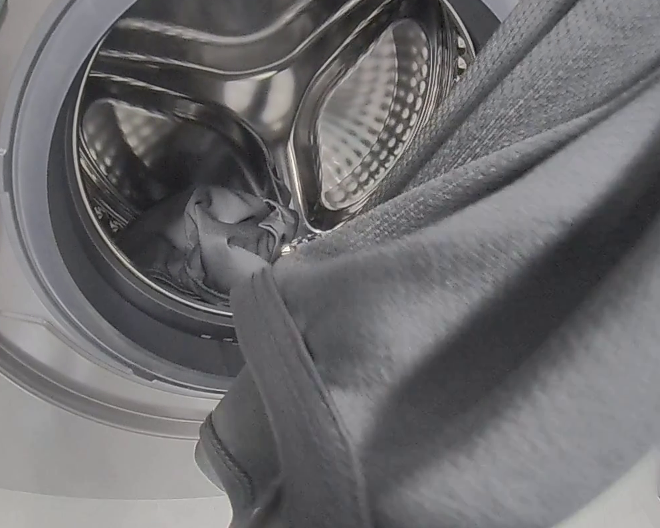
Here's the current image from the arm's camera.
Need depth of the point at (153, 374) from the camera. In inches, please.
9.0 inches
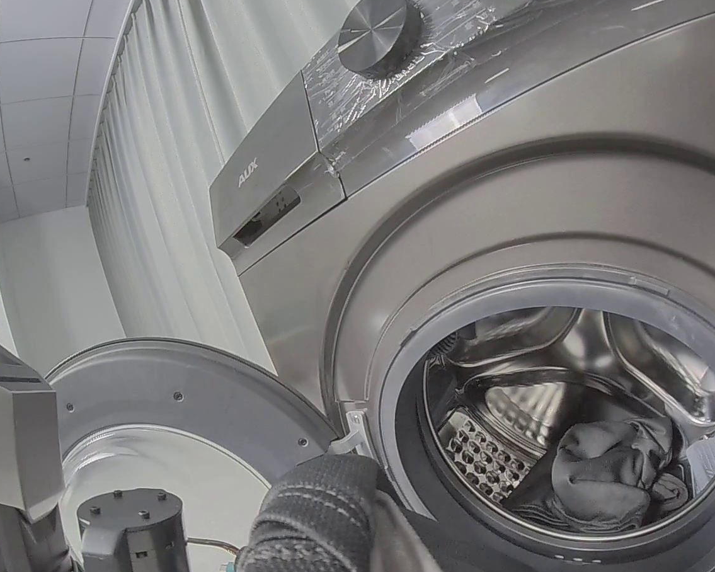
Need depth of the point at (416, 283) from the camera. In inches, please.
9.5 inches
